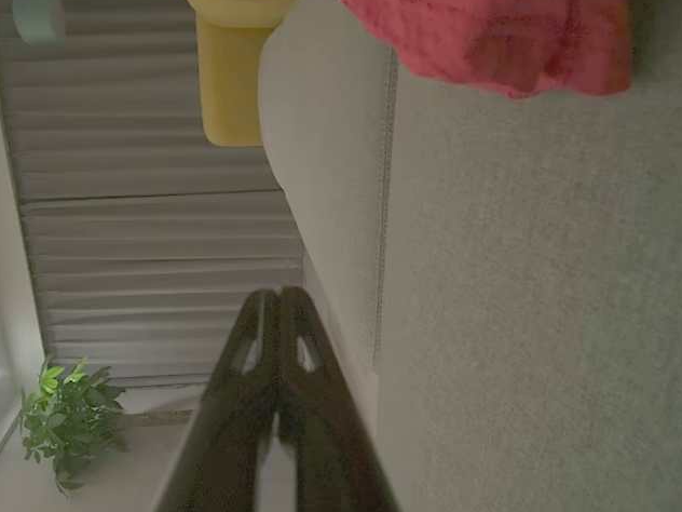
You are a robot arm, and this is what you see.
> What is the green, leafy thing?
A plant
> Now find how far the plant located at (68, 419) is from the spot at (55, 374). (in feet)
1.2ft.
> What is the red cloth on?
A grey fabric sofa
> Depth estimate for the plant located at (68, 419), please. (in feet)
10.8ft.
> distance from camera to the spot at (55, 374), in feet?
11.4ft.
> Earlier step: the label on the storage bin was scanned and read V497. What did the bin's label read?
The bin's label read V497.
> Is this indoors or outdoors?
Indoors
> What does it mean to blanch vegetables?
Boil briefly, then chill in ice water
